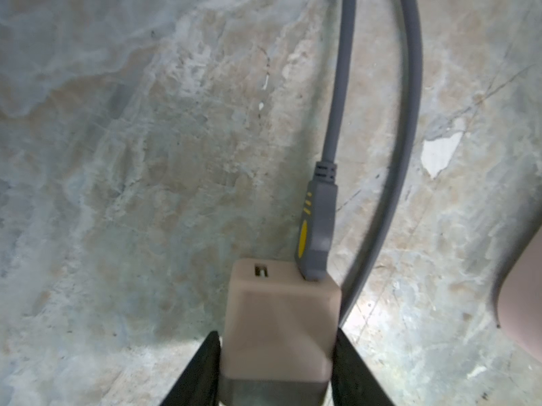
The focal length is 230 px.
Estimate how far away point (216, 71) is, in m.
0.089
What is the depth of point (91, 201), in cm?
9.3
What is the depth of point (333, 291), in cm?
8.1
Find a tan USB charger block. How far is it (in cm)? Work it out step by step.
Location: (282, 313)
Edge pixels: (225, 317), (336, 330)
Apparent size = √((336 - 225)² + (330 - 317)²) = 112 px
True size ≈ 3.9 cm
Depth = focal length × true size / apparent size = 230 × 3.9 / 112 = 8.0 cm
